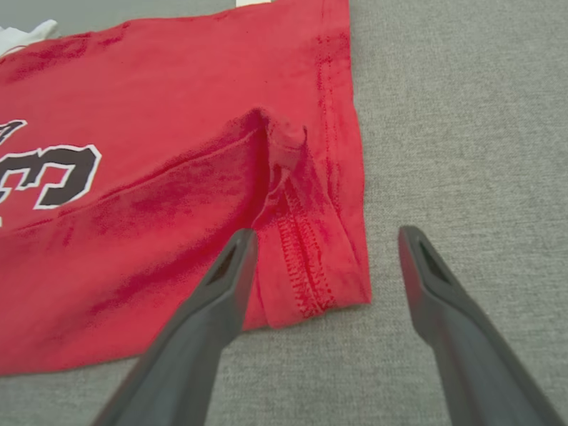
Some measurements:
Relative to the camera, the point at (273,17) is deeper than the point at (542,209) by 112 millimeters.
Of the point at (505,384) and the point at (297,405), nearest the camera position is the point at (505,384).
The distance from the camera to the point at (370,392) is 116 millimeters.
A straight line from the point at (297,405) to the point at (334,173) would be 92 millimeters long.
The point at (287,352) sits 129 millimeters from the camera.
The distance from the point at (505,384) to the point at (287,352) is 82 millimeters.
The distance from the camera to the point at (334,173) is 155 millimeters.
